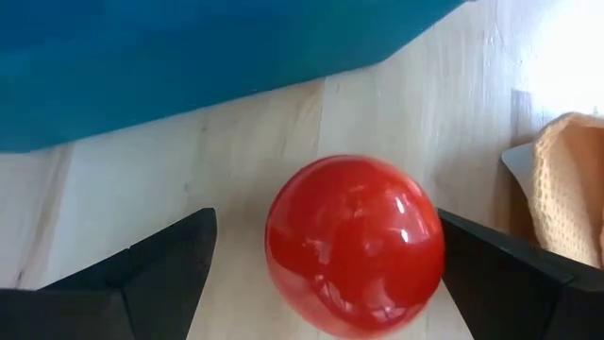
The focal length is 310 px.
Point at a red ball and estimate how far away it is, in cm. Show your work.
Pixel: (355, 241)
Endpoints: (289, 180), (420, 311)
Size in the image = √((420 - 289)² + (311 - 180)²) = 185 px
Real size ≈ 5.1 cm
Distance from the camera = focal length · real size / size in the image = 310 · 5.1 / 185 = 8.5 cm
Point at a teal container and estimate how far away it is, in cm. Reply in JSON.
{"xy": [114, 64], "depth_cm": 6.5}
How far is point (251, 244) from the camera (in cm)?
11.6
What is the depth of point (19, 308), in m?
0.04
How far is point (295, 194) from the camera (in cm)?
8.8
